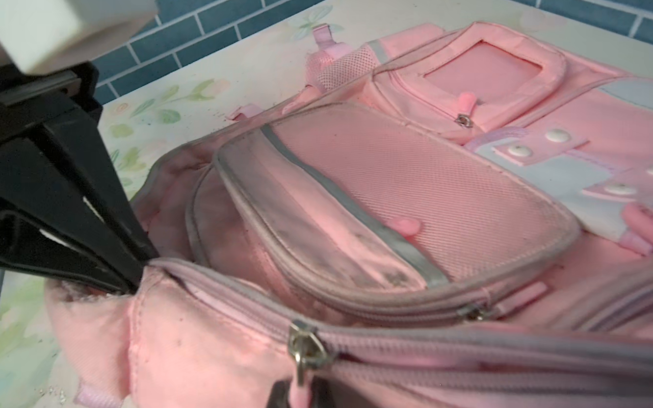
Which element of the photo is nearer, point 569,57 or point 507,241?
point 507,241

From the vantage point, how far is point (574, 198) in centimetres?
18.3

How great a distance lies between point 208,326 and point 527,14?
540 millimetres

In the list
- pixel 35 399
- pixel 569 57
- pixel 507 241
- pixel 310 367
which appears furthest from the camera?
pixel 569 57

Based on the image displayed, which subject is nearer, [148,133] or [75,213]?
[75,213]

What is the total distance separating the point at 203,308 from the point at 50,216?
0.058 m

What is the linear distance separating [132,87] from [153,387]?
624 mm

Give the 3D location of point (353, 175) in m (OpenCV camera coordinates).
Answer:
(0.016, -0.016, 0.206)

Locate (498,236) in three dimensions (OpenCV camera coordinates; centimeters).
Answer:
(7.5, 1.4, 15.5)

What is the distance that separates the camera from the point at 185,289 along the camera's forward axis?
0.361ft

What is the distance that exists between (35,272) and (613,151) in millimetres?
320

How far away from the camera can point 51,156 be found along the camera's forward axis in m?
0.115

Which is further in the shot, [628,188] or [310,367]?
[628,188]

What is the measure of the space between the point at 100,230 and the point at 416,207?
0.142 metres

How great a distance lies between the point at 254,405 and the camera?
9.3 cm

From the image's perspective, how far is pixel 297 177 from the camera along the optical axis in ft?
0.653

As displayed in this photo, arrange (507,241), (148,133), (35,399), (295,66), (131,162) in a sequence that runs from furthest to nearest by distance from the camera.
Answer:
(295,66) > (148,133) > (131,162) > (35,399) > (507,241)

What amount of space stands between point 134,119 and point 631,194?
54.3 cm

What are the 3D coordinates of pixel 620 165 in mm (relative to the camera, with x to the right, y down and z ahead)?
(172, -21, 213)

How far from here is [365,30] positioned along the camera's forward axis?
521mm

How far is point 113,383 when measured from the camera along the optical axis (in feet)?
0.409

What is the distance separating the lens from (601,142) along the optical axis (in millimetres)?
239

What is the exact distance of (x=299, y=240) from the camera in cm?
15.7
